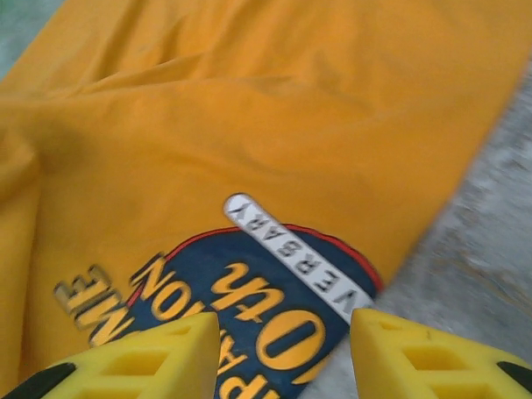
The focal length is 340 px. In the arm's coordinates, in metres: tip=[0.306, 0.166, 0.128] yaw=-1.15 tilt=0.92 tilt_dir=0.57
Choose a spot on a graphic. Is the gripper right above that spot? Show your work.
Graphic: at (253, 311)
Spot straight below the gripper: (321, 345)
Gap right in the picture ≈ -0.036 m
Gap up in the picture ≈ 0.018 m
Picture right, in the arm's axes = (cos(yaw), sin(yaw)) = (cos(-1.15), sin(-1.15)) = (0.408, -0.913)
Picture up, in the arm's axes = (-sin(yaw), cos(yaw)) = (0.913, 0.408)
Move = gap right · picture right + gap up · picture up = -0.036 · (0.408, -0.913) + 0.018 · (0.913, 0.408) = (0.002, 0.040) m
Target = tip + move = (0.306, 0.166) + (0.002, 0.040) = (0.308, 0.206) m
Distance to move = √(0.002² + 0.040²) = 0.040 m
Lined up (within 0.02 m)? 0.040 ≥ 0.02, so no
